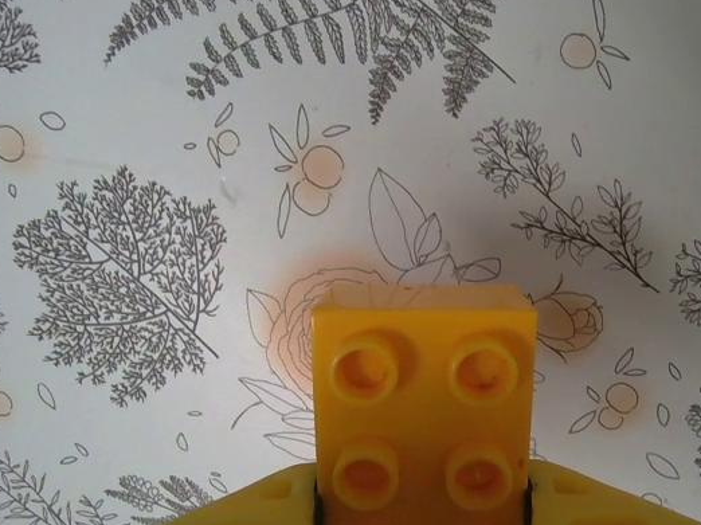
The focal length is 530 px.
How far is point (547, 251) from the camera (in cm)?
13.2
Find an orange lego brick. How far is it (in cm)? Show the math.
Position in the image: (423, 367)
Endpoints: (317, 449), (528, 449)
Apparent span = 528 - 317 = 211 px
True span ≈ 3.3 cm
Distance = focal length × true span / apparent span = 530 × 3.3 / 211 = 8.3 cm
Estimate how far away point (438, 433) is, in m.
0.081
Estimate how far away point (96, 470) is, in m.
0.149
